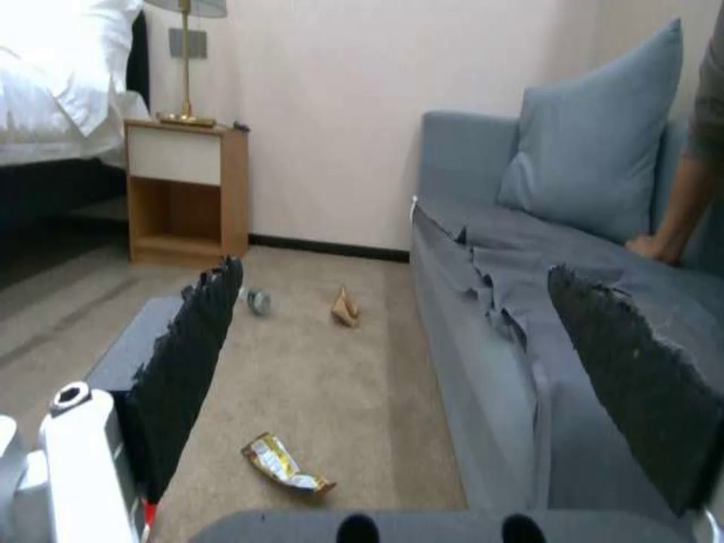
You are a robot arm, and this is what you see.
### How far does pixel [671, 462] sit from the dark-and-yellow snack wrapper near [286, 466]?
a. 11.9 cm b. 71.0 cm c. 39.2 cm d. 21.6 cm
b

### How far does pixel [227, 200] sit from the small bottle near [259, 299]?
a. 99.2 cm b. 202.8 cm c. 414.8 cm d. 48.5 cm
d

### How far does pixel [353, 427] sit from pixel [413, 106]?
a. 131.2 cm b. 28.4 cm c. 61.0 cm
a

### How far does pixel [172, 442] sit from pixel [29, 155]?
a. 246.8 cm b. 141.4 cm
b

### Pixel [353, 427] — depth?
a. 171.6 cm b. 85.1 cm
b

